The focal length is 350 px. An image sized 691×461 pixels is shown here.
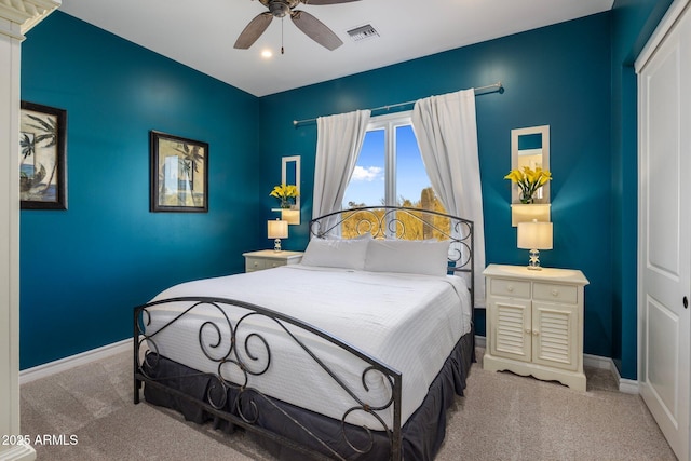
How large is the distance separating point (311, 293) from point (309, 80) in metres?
3.17

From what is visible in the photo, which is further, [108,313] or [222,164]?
[222,164]

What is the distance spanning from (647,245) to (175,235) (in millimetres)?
4336

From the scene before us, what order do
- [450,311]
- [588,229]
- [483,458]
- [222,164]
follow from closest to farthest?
[483,458] < [450,311] < [588,229] < [222,164]

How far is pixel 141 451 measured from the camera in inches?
75.0

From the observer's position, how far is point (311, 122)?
4.57 m

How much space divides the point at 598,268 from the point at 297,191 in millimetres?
3392

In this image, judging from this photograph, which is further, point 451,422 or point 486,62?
point 486,62

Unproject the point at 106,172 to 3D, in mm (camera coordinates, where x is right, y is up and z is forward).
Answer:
(-2316, 565, 3359)

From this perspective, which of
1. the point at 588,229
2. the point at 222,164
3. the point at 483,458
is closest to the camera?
the point at 483,458

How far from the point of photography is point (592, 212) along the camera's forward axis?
3.06 metres

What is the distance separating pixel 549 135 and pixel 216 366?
132 inches

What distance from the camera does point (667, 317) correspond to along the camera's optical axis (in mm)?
1992

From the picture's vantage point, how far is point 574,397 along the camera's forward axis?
2.50 m

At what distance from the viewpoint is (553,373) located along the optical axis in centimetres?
270

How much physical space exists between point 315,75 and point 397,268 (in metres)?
2.67

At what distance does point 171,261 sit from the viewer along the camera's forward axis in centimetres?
397

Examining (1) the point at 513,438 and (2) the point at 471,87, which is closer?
(1) the point at 513,438

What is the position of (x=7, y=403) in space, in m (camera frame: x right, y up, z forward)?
(-0.80, -0.41, 0.82)

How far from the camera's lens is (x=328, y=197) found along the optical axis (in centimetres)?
434

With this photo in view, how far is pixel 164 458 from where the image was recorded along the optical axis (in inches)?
73.0

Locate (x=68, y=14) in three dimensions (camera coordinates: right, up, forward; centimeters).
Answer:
(-243, 190, 304)

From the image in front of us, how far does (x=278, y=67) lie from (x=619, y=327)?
4.25 meters
